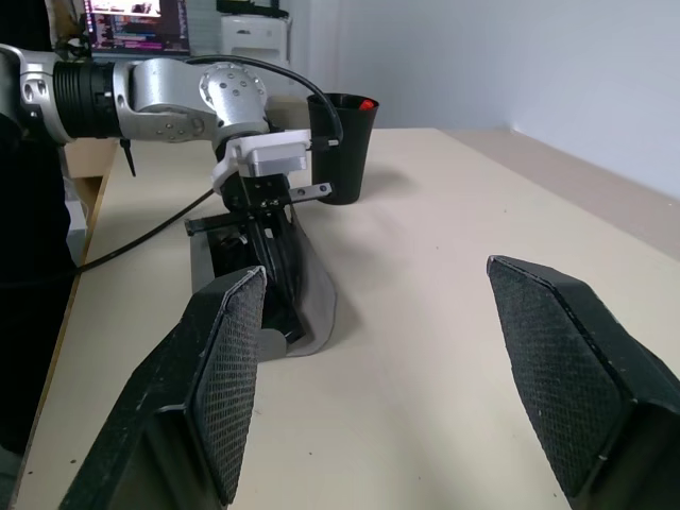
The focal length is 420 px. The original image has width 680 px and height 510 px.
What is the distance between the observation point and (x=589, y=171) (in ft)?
2.289

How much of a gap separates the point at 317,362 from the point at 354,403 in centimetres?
4.1

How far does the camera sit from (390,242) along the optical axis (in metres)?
0.435

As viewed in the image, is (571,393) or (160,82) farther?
(160,82)

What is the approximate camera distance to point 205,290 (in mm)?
82

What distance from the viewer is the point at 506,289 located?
94 millimetres

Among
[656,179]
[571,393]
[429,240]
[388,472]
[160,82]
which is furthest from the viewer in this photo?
[656,179]

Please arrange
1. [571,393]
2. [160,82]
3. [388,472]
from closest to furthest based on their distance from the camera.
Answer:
[571,393] → [388,472] → [160,82]

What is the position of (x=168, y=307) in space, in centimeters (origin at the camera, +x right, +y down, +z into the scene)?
(-13.5, 4.2, 33.4)

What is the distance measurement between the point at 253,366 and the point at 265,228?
0.816 ft

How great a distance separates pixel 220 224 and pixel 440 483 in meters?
0.246

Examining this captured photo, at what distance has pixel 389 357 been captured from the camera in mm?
300

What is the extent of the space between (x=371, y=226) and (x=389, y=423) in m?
0.249

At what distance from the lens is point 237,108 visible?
341 mm

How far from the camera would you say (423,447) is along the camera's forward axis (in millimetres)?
242

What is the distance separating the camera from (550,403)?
0.075 m

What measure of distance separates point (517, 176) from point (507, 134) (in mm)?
250

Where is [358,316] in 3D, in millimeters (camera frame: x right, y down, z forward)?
(16, 49, 337)

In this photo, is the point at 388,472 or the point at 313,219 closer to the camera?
the point at 388,472

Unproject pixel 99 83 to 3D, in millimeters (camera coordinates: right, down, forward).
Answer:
(-183, -131, 318)

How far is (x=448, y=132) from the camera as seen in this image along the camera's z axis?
32.82 inches

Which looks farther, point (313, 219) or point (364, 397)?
point (313, 219)

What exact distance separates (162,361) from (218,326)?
0.010 metres
